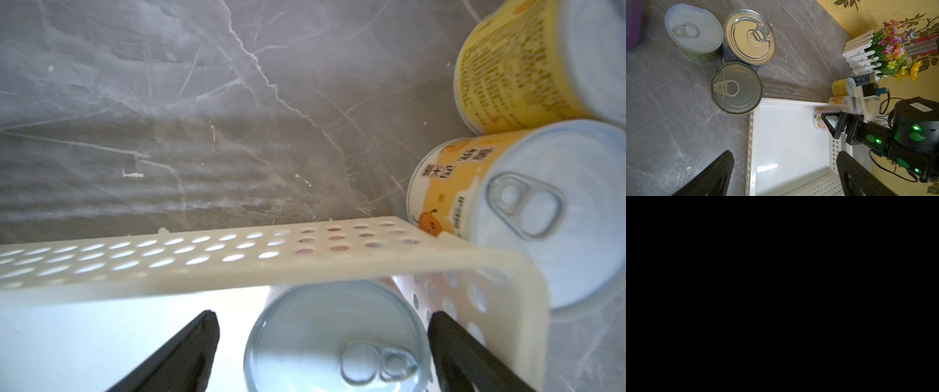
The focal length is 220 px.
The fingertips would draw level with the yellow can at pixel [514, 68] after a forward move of 4.7 cm.
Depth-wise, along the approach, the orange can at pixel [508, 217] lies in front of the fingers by 1.2 cm.
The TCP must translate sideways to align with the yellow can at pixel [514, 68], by 8.4 cm right.
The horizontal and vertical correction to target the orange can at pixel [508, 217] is 7.3 cm right and 4.3 cm up.
